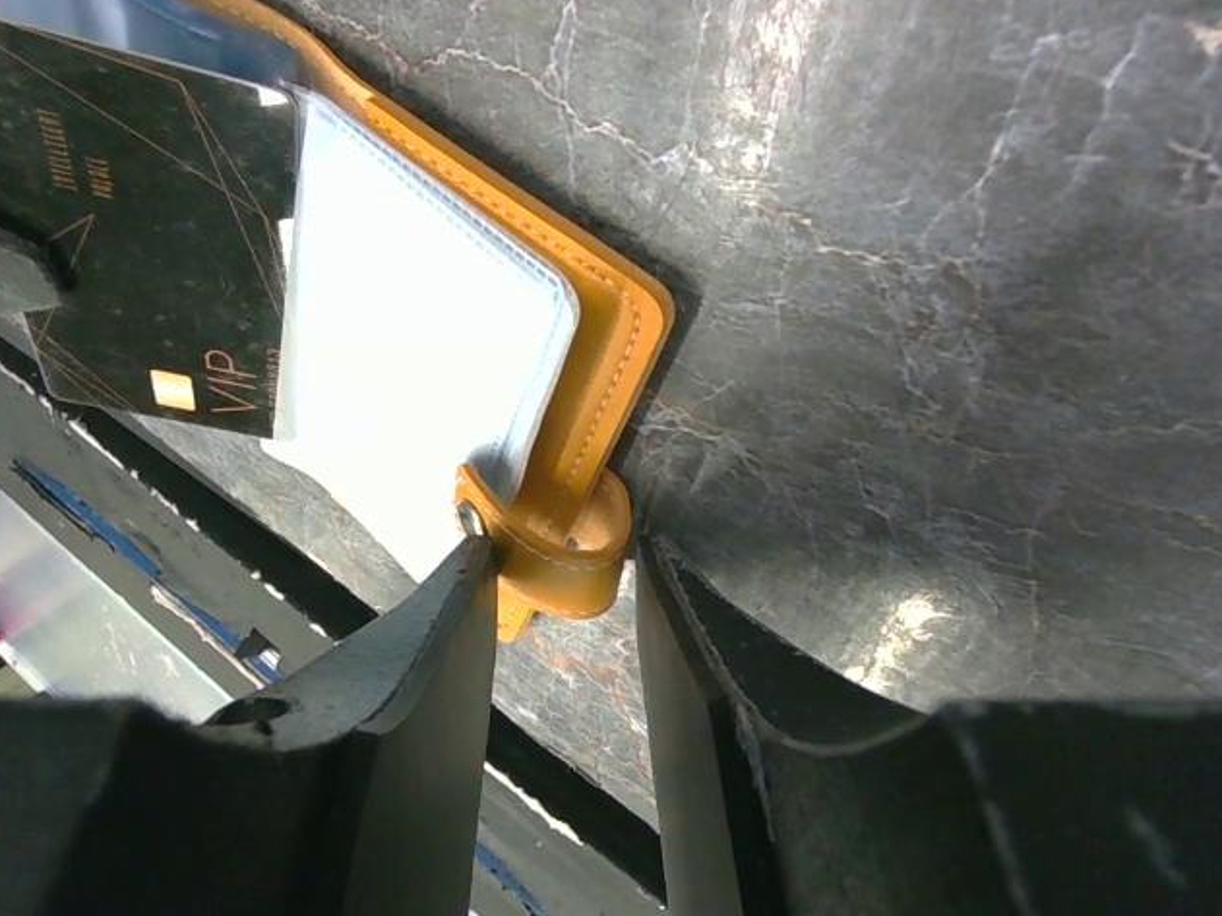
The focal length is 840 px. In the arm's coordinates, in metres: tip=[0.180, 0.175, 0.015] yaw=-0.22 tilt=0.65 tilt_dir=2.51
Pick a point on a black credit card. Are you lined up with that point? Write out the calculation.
Black credit card: at (146, 239)
Going straight down, the gripper lands at: (568, 550)
Gap right in the image ≈ -0.084 m
Gap up in the image ≈ 0.044 m
Image right, in the arm's axes = (cos(yaw), sin(yaw)) = (cos(-0.22), sin(-0.22)) = (0.976, -0.218)
Image up, in the arm's axes = (-sin(yaw), cos(yaw)) = (0.218, 0.976)
Move = gap right × image right + gap up × image up = -0.084 × (0.976, -0.218) + 0.044 × (0.218, 0.976) = (-0.072, 0.061) m
Goal = tip + move = (0.180, 0.175) + (-0.072, 0.061) = (0.108, 0.236) m
Distance to move = √((-0.072)² + 0.061²) = 0.094 m
Lined up (within 0.02 m)? 0.094 ≥ 0.02, so no
